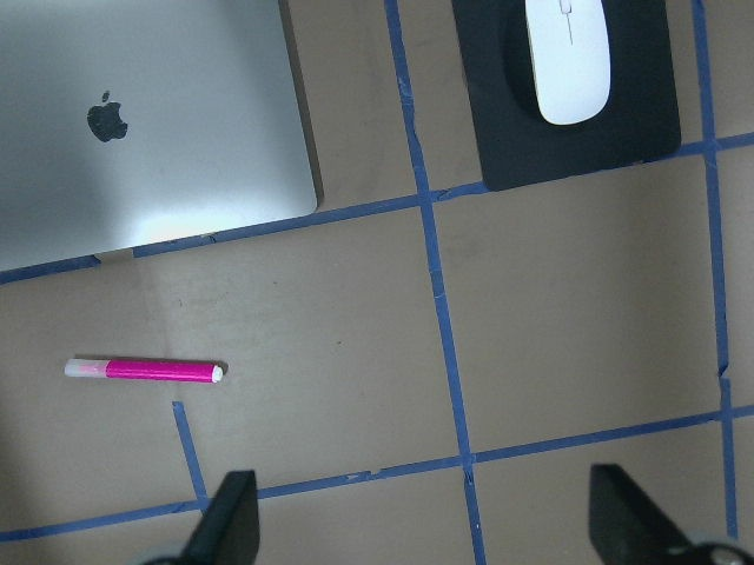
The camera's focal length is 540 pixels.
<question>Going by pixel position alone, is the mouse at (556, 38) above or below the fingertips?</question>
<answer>Above.</answer>
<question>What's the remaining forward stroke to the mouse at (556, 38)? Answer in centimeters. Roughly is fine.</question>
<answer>Roughly 27 centimeters.</answer>
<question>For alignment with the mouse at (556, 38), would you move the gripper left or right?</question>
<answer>Right.</answer>
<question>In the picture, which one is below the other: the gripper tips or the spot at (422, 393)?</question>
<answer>The gripper tips.</answer>
